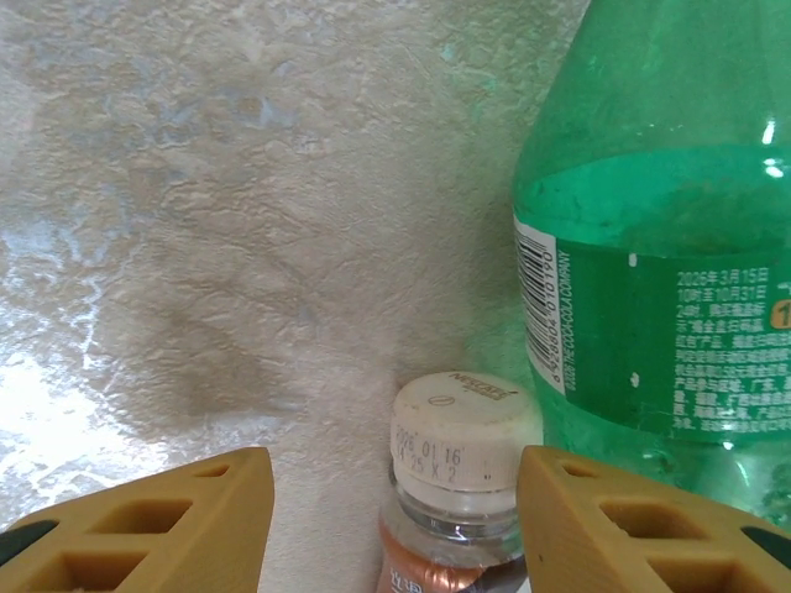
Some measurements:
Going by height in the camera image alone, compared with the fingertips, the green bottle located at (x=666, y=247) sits higher.
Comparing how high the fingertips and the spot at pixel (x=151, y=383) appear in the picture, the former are lower.
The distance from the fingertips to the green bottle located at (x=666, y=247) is 6.1 cm.
